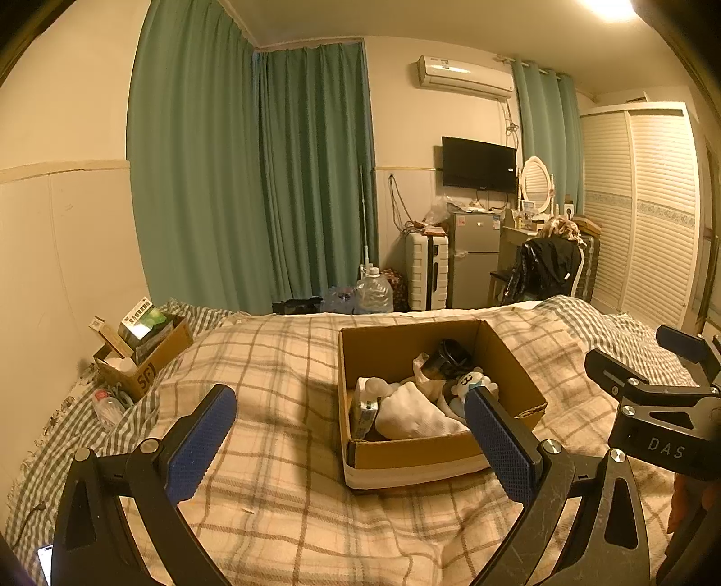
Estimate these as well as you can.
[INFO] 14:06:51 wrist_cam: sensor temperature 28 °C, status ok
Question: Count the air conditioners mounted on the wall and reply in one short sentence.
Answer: There is one air conditioner on the wall.

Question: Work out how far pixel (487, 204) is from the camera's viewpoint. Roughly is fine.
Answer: 2135mm

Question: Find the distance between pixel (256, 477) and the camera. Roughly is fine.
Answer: 222mm

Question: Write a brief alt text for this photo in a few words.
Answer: Bedroom with open boxes on a plaid-covered bed

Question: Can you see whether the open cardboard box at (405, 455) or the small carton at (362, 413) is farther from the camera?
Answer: the small carton

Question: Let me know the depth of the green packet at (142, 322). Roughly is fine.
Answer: 468mm

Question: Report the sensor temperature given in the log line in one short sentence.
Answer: The sensor temperature is 28 °C.

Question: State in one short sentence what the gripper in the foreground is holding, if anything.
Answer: The gripper is not holding anything.

